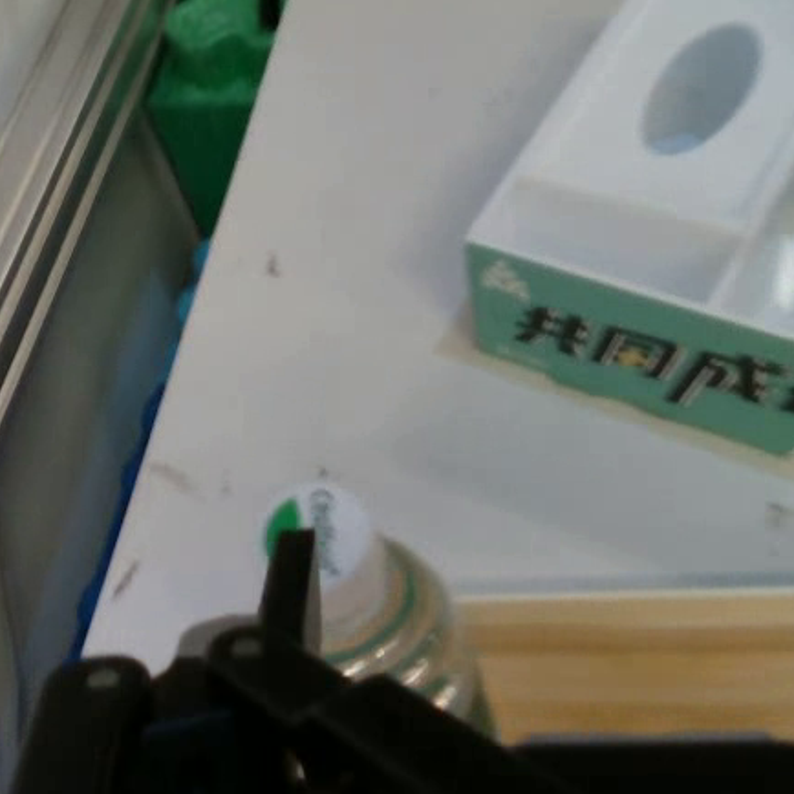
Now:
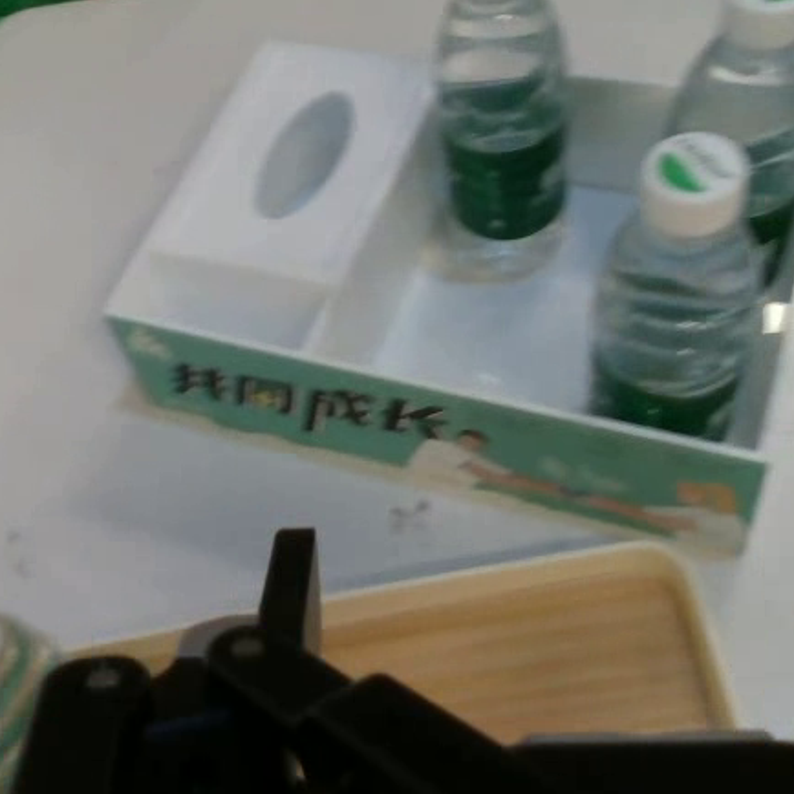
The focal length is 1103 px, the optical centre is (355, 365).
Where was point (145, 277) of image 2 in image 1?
[509, 205]
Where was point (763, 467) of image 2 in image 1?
out of view
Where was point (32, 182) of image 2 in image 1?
[347, 103]
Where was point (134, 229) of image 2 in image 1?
[460, 163]
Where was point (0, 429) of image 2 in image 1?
[310, 356]
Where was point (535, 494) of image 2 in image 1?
out of view
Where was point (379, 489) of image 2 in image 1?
[751, 478]
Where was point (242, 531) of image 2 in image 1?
[583, 503]
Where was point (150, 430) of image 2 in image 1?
[476, 379]
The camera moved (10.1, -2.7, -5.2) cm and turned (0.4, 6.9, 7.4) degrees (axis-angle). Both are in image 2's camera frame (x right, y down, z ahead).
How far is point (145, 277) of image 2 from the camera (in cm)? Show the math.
Same point in image 1: (509, 205)
Lens distortion: small
Without the rotation = (509, 205) rotated by (-0.4, -6.9, -7.4) degrees = (354, 204)
Parallax in x = 354 - 145 = 209 px
Pixels from centre = 354 - 355 = -1 px
Depth = (focal length × move right - pixels from centre × move ahead) / parallax = (1103 × 10.1 - (-1) × (-5.2)) / 209 = (11140.3 - 5.2) / 209 = 11135.1 / 209 = 53.3 cm
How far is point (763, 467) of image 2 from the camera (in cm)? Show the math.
Same point in image 1: out of view, so can't triangulate
Depth by eye ≈ 42.0 cm
